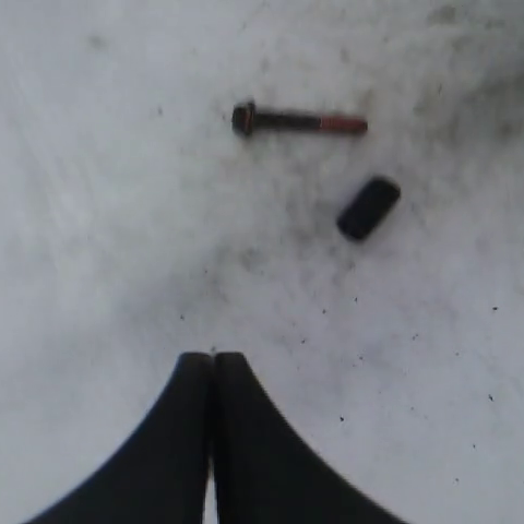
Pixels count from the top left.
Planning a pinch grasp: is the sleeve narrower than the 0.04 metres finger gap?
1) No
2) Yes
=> 2)
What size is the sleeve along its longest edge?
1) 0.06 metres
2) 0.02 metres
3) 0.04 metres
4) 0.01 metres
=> 3)
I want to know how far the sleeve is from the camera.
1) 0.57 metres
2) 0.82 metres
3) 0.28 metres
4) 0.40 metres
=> 3)
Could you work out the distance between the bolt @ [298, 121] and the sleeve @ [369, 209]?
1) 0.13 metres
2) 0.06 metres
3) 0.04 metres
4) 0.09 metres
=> 2)
